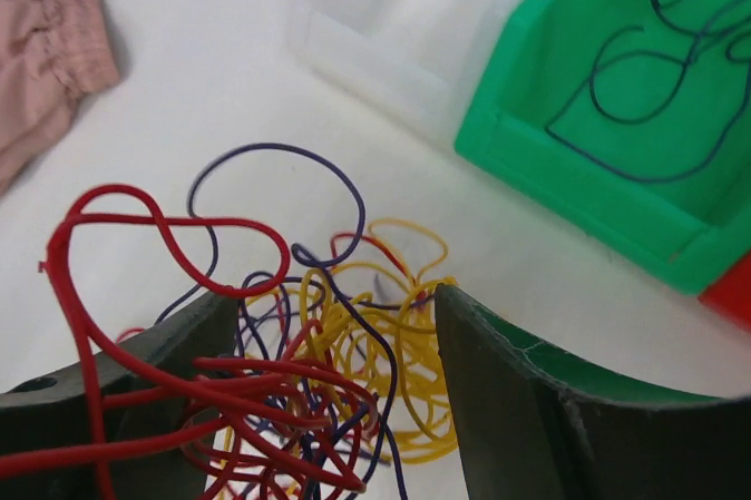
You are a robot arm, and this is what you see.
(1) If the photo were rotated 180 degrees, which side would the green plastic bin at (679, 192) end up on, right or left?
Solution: Left.
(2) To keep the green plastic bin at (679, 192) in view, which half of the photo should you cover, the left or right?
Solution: Left.
